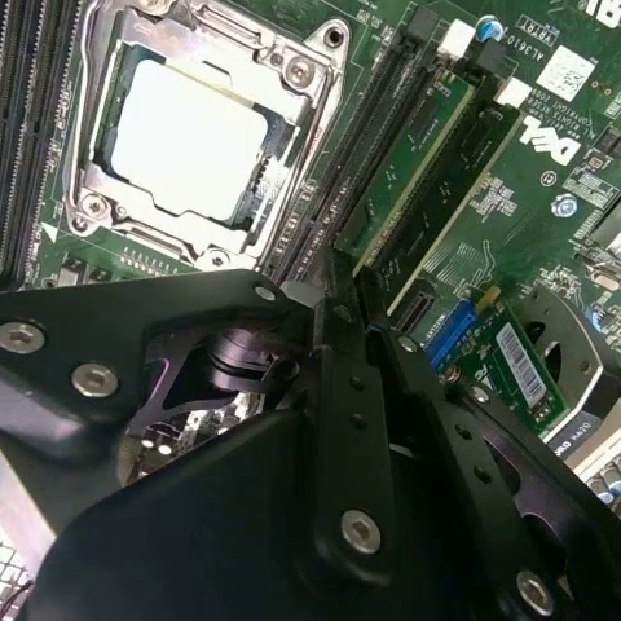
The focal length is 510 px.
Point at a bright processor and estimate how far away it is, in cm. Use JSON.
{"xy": [185, 136], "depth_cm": 16.1}
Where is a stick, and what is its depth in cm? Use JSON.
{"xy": [412, 162], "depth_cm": 15.4}
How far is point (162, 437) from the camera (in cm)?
22.9
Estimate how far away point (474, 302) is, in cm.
19.1
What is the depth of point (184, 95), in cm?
15.5
